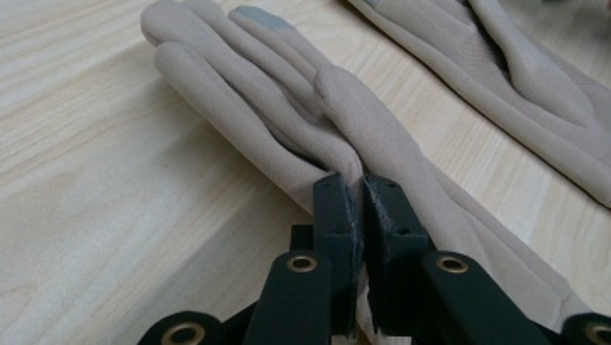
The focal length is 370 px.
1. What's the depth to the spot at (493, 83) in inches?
Looks like 7.8 in.
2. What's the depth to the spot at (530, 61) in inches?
Looks like 7.7 in.
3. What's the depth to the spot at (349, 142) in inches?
Looks like 4.9 in.
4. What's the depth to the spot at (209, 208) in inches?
Looks like 5.2 in.
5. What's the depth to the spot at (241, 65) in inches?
Looks like 5.0 in.
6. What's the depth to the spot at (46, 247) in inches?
Looks like 4.4 in.
